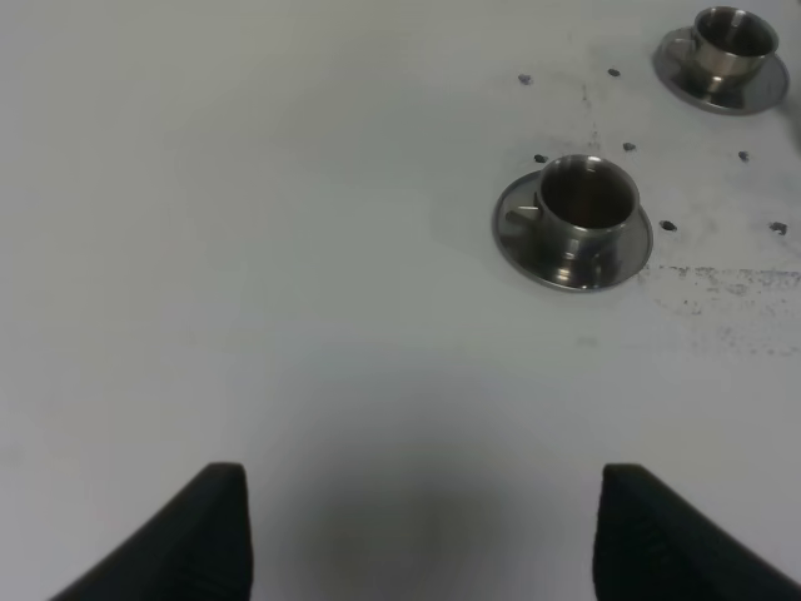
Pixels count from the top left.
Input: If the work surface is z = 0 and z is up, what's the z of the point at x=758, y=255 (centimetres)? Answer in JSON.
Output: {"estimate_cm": 0.0}
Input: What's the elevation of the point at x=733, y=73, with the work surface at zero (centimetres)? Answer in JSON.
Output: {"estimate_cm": 2.1}
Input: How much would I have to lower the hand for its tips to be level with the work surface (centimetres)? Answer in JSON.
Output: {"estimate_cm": 23.5}
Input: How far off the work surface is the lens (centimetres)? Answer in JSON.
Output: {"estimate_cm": 35.5}
